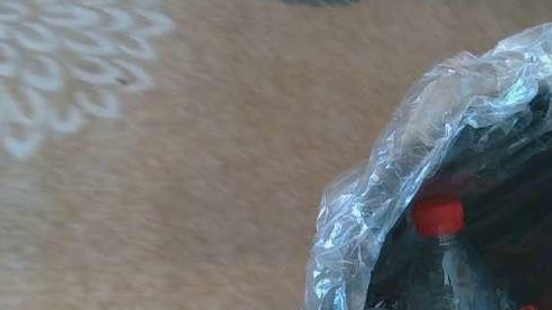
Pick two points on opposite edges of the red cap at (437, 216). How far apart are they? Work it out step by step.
Physical size ≈ 1.9 cm
Endpoints: (435, 197), (440, 236)
Size in pixels = √((440 - 435)² + (236 - 197)²) = 39 px
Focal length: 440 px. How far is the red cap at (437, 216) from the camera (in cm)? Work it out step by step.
Distance from the camera = focal length × physical size / size in pixels = 440 × 1.9 / 39 = 21.4 cm
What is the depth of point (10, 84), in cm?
48.7
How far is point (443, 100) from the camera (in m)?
0.162
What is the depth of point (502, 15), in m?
0.720
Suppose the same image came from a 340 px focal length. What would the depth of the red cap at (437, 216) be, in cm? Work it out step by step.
Distance from the camera = focal length × physical size / size in pixels = 340 × 1.9 / 39 = 16.6 cm
